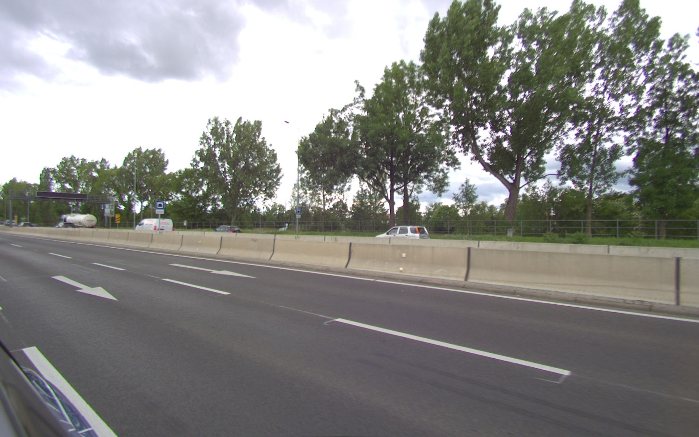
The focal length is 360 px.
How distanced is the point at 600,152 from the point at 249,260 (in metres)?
27.3

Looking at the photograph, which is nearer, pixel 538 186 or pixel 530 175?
pixel 530 175

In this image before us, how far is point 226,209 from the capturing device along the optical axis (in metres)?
58.8

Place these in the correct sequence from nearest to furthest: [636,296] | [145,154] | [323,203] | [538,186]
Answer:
1. [636,296]
2. [538,186]
3. [323,203]
4. [145,154]

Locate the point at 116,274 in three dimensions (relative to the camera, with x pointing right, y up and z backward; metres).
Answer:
(-6.39, -1.55, -10.21)

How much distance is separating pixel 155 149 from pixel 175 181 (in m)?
15.5

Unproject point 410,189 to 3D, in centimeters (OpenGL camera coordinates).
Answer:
(731, 297, -4026)

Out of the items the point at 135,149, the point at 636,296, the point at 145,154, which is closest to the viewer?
the point at 636,296

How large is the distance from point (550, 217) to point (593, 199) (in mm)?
5441

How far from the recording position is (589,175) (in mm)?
26350

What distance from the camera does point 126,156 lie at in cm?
7784

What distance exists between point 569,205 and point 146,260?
3372cm

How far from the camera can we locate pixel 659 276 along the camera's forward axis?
19.8 ft

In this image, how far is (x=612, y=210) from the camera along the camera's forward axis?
1203 inches

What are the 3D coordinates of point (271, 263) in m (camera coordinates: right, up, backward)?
(-2.36, -1.46, -11.77)

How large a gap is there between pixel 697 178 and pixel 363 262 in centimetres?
2588

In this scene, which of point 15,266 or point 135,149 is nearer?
point 15,266

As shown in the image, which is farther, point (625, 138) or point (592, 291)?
point (625, 138)

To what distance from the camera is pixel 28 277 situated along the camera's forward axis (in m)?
9.78

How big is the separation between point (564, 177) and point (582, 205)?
3.46 m

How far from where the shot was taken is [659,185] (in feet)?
80.3

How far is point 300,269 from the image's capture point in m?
10.6

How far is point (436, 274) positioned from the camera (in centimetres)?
851
